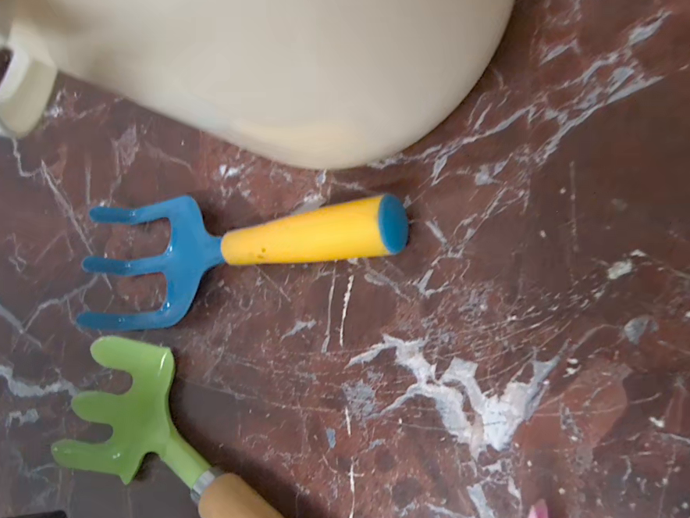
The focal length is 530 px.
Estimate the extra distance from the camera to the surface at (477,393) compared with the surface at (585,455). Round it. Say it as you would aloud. Three centimetres.
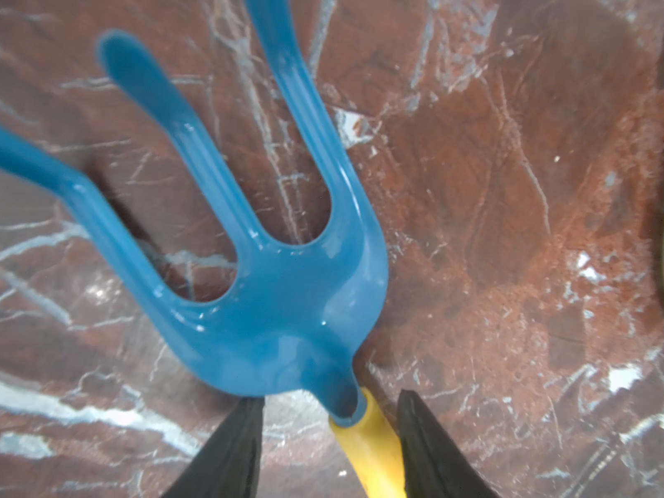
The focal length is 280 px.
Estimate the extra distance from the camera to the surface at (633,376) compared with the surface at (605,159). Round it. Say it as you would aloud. Three centimetres.
